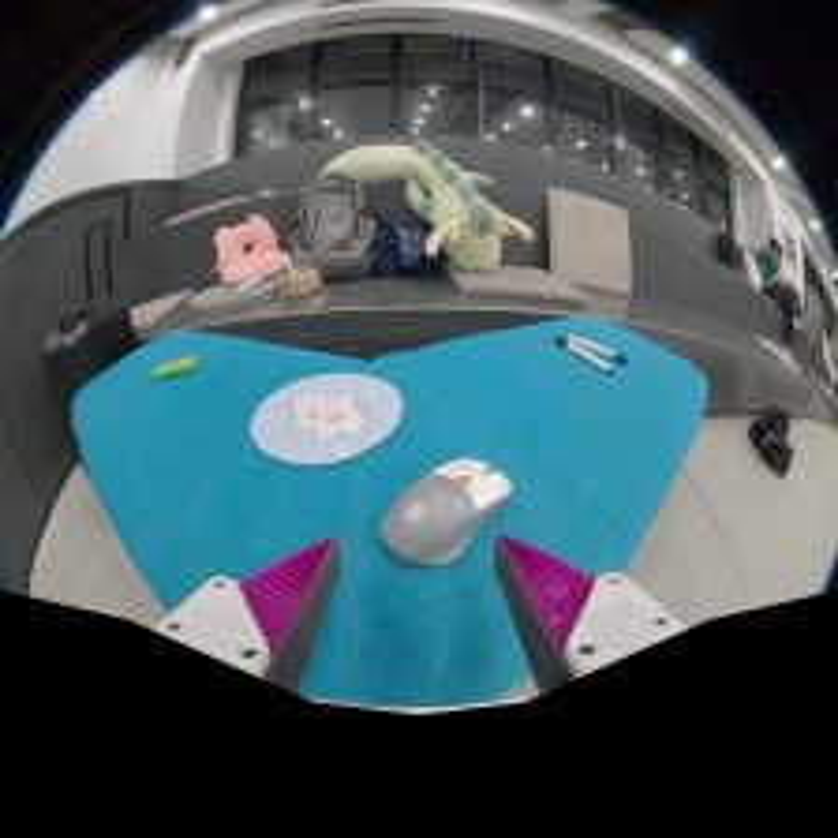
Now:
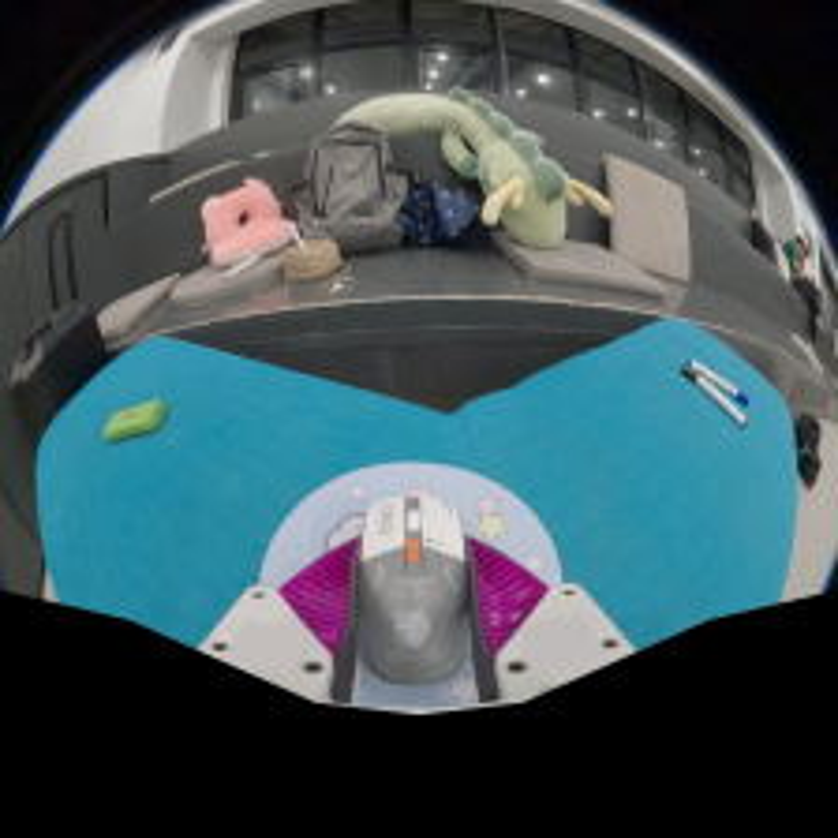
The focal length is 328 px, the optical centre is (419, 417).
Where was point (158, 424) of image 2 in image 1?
[196, 368]
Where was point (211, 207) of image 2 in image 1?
[222, 236]
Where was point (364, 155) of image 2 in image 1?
[343, 201]
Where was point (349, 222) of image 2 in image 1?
[330, 255]
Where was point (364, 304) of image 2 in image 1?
[334, 313]
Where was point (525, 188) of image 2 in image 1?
[462, 225]
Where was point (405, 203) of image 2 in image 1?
[373, 240]
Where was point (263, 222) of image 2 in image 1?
[264, 252]
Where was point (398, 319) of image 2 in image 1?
[357, 324]
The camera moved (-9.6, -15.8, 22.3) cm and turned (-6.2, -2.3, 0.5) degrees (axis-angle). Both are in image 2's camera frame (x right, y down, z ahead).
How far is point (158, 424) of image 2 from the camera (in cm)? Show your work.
Same point in image 1: (196, 368)
Lens distortion: too large to triangulate
Estimated depth: about 30.4 cm
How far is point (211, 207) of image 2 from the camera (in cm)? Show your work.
Same point in image 1: (222, 236)
Lens distortion: too large to triangulate
Estimated depth: about 70.6 cm
